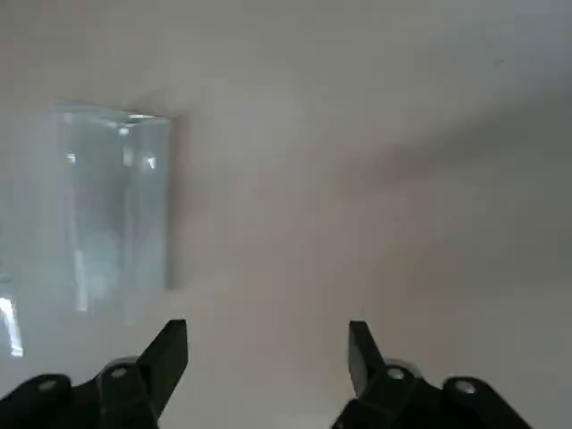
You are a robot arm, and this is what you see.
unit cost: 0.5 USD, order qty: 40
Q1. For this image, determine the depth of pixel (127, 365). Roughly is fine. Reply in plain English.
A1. Seen from the camera, pixel (127, 365) lies at a depth of 0.11 m.

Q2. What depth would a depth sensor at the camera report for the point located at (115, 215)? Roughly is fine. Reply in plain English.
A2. Along the camera's viewing axis, the point located at (115, 215) is 0.44 m out.

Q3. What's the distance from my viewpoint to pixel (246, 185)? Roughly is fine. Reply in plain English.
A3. Pixel (246, 185) appears at a camera distance of 0.41 m.

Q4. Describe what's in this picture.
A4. Two black gripper fingers reach in from the bottom over a plain pale surface, with a clear, shiny object at the left and part of another shiny thing at the left edge.

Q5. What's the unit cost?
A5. The unit cost is 0.5 USD.

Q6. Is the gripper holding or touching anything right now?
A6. No, the fingers are open and nothing is between them.

